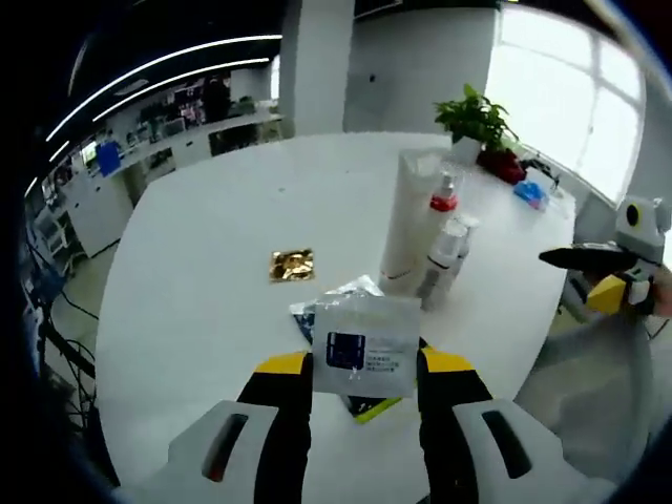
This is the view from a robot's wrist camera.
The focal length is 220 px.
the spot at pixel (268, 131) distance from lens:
217.0cm
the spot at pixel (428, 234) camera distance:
24.3cm
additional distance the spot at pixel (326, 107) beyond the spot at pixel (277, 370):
217.2cm
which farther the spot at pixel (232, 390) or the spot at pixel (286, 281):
The spot at pixel (286, 281)
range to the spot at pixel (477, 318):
27.0cm
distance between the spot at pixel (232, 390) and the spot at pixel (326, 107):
289.0cm
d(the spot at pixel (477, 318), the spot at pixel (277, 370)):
27.6cm
